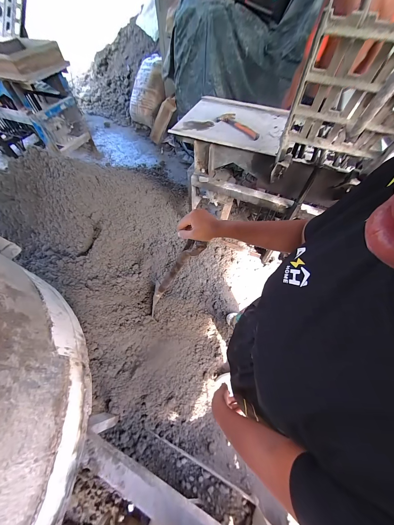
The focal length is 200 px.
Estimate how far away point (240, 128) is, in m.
1.145
